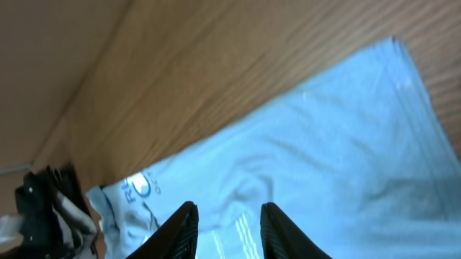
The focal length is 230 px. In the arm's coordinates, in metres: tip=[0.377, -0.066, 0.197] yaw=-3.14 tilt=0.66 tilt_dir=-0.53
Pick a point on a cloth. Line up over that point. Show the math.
Cloth: at (338, 153)
Spot straight below the gripper: (329, 143)
Gap right in the picture: about 0.010 m
Gap up in the picture: about -0.011 m
Picture right, in the arm's axes = (cos(yaw), sin(yaw)) = (cos(-3.14), sin(-3.14)) = (-1.000, -0.002)
Picture up, in the arm's axes = (-sin(yaw), cos(yaw)) = (0.002, -1.000)
Move = gap right * picture right + gap up * picture up = 0.010 * (-1.000, -0.002) + (-0.011) * (0.002, -1.000) = (-0.010, 0.011) m
Target = tip + move = (0.377, -0.066) + (-0.010, 0.011) = (0.367, -0.055) m
Distance to move = sqrt((-0.010)^2 + 0.011^2) = 0.015 m
Lined up already (within 0.02 m)? 0.015 < 0.02, so yes
